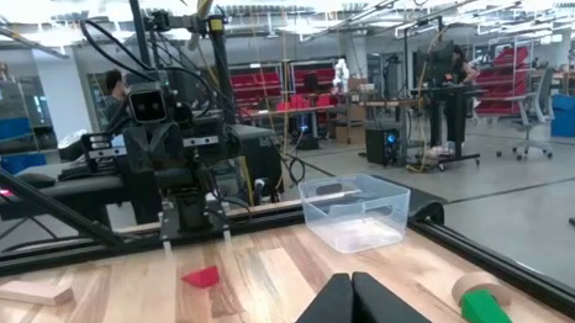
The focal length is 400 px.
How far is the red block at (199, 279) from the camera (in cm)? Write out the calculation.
True span ≈ 4.2 cm
Edge pixels: (190, 283), (217, 273)
Apparent span = √((217 − 190)² + (283 − 273)²) = 29 px
Depth = focal length × true span ÷ apparent span = 400 × 4.2 ÷ 29 = 57.9 cm
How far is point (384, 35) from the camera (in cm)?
480.7
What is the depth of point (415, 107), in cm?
487.0
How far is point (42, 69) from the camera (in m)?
4.049
